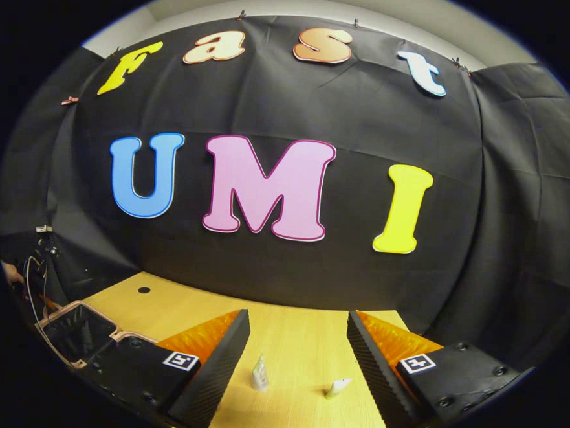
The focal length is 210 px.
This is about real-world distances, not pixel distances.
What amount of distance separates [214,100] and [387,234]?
0.697m

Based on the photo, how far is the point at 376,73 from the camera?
0.471 meters

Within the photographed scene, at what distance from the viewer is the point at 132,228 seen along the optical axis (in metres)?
0.624

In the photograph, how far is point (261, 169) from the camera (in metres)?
0.545

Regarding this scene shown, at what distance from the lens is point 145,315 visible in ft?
1.566

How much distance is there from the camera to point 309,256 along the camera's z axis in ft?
1.944

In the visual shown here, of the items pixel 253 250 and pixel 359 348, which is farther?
pixel 253 250

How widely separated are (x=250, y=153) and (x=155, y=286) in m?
0.679

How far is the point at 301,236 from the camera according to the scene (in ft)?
1.885

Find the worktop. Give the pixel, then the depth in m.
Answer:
(297, 331), 0.531 m

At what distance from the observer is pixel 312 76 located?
491mm

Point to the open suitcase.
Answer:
[77, 328]

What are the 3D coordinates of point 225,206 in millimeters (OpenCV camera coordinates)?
(-170, -26, 574)

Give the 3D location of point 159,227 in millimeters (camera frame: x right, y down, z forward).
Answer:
(-427, 48, 610)

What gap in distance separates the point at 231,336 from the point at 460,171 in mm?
788

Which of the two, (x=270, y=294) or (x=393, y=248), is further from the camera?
(x=270, y=294)

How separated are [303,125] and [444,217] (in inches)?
21.75

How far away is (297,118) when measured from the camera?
1.694 ft
